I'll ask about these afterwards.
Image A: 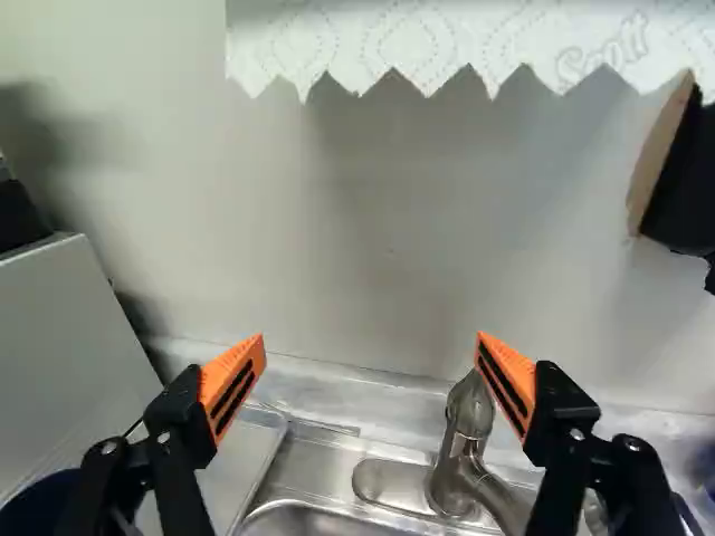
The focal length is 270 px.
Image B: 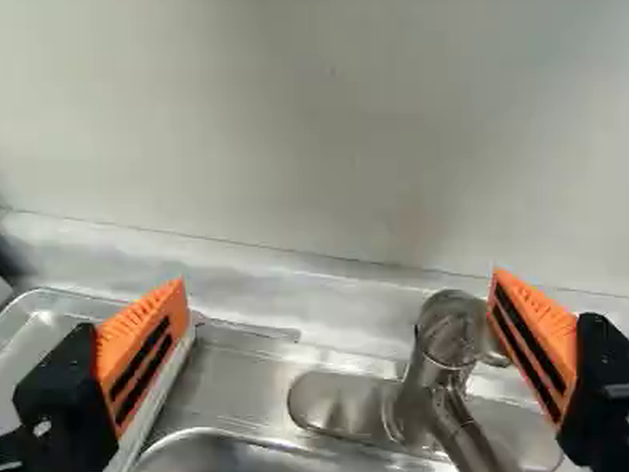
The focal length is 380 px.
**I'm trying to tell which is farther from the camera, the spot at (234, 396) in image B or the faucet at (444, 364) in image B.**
The spot at (234, 396) in image B, it's more distant.

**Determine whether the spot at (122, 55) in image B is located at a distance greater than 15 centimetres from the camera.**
Yes

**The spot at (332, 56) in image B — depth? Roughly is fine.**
The camera is 25 centimetres from the spot at (332, 56) in image B.

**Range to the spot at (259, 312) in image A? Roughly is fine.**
Its depth is about 42 centimetres.

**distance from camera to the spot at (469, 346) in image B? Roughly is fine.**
Approximately 25 centimetres.

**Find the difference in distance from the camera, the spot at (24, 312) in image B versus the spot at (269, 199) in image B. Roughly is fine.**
Close to 12 centimetres.

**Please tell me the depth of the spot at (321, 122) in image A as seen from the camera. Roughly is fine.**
Around 28 centimetres.

